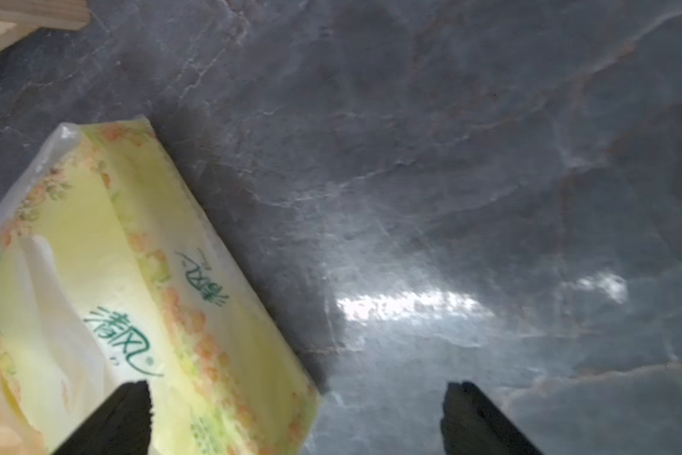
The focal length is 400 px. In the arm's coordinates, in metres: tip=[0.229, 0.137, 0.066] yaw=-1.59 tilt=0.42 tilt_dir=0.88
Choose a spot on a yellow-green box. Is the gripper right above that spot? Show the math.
Yellow-green box: pixel (119, 315)
Spot straight below the gripper: (345, 298)
Gap right in the picture ~ -0.066 m
Gap up in the picture ~ 0.002 m
Picture right, in the arm's axes = (cos(yaw), sin(yaw)) = (cos(-1.59), sin(-1.59)) = (-0.019, -1.000)
Picture up, in the arm's axes = (-sin(yaw), cos(yaw)) = (1.000, -0.019)
Move = gap right * picture right + gap up * picture up = -0.066 * (-0.019, -1.000) + 0.002 * (1.000, -0.019) = (0.003, 0.066) m
Goal = tip + move = (0.229, 0.137) + (0.003, 0.066) = (0.232, 0.203) m
Distance to move = sqrt(0.003**2 + 0.066**2) = 0.066 m
Lined up (within 0.02 m)? 0.066 >= 0.02, so no
